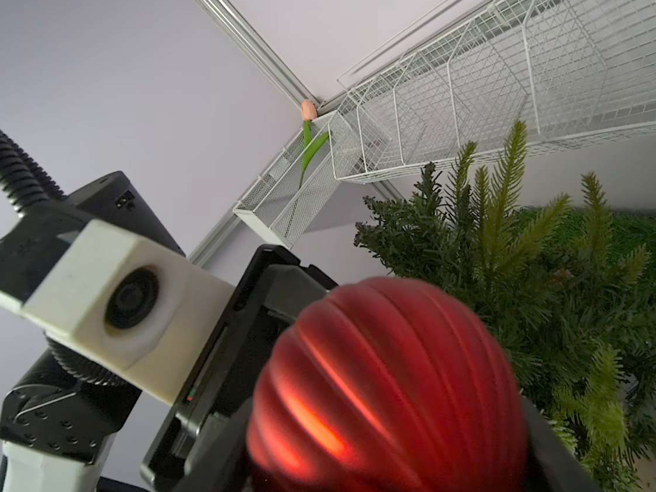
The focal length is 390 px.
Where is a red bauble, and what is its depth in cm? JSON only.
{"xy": [387, 428], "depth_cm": 6.6}
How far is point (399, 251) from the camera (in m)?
0.279
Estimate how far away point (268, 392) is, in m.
0.074
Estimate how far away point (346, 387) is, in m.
0.069
